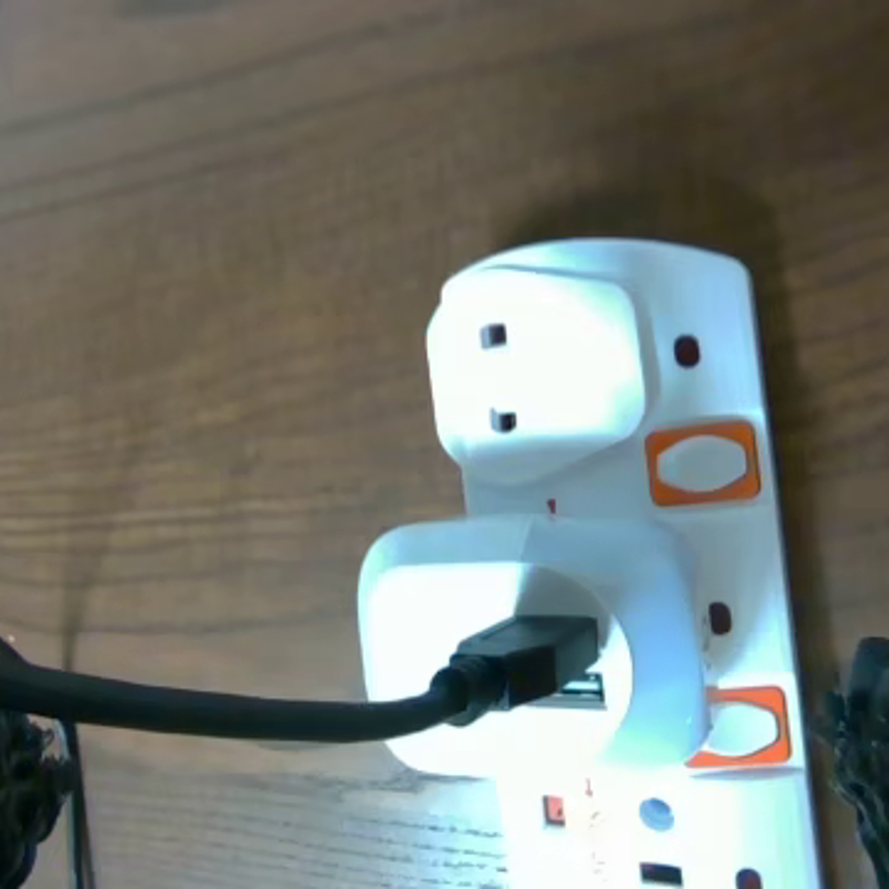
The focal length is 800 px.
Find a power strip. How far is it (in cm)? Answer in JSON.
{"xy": [601, 411], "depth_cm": 16.4}
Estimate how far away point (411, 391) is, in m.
0.219
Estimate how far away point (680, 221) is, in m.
0.186
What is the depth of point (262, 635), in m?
0.245
